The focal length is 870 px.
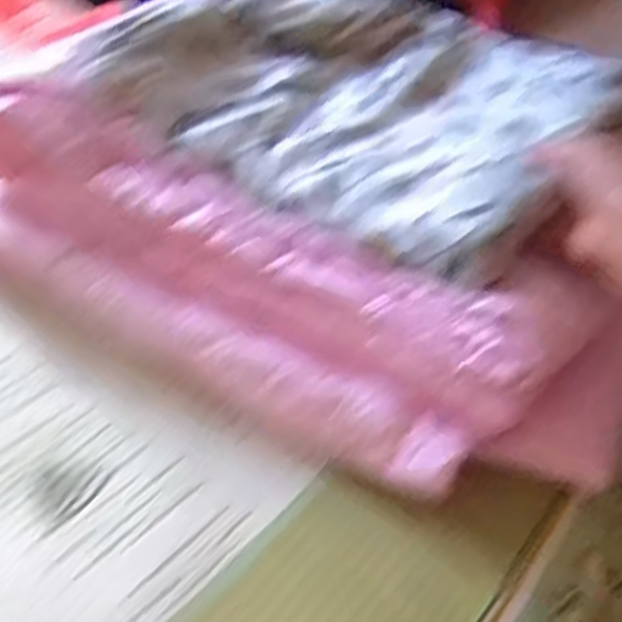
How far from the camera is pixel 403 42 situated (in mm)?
713

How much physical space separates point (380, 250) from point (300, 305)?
67 mm

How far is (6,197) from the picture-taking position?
0.676m

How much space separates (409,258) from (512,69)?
23.0 centimetres

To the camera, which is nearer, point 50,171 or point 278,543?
point 278,543

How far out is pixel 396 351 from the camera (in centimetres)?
54.8

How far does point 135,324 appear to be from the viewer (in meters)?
0.626

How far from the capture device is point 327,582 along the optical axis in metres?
0.495

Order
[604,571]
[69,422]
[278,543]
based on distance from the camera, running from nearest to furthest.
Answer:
[278,543], [604,571], [69,422]

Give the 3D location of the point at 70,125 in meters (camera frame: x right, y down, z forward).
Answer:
(-0.178, -0.138, 0.652)

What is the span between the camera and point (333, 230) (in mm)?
575

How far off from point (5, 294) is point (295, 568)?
345mm

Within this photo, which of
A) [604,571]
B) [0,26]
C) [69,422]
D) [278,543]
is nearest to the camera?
[278,543]

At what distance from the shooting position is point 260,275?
1.902 ft

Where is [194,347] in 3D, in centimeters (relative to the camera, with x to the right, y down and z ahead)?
(-8.1, 2.5, 60.4)

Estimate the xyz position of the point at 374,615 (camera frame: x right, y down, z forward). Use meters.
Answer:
(0.036, 0.174, 0.495)

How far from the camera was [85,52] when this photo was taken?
0.669 meters

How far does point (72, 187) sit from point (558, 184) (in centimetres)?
35.6

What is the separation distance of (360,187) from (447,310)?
109mm

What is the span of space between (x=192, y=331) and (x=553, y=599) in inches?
11.52

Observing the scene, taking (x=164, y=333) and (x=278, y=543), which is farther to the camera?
(x=164, y=333)

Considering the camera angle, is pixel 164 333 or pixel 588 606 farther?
pixel 164 333

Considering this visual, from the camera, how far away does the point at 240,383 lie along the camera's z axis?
0.595 meters
